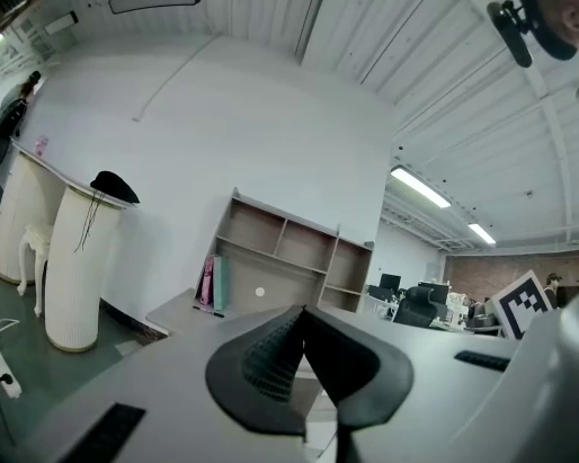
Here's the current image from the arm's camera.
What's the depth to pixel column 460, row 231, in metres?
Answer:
I'd say 3.185 metres.
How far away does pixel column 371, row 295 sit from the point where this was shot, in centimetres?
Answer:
Close to 362.0 centimetres.
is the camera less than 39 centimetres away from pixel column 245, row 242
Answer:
No
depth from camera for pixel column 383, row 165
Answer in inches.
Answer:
It's about 48.0 inches away.
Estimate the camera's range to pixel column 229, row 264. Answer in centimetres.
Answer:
It's roughly 93.6 centimetres from the lens.
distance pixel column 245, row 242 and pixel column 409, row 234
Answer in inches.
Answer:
Estimated: 204.2 inches.
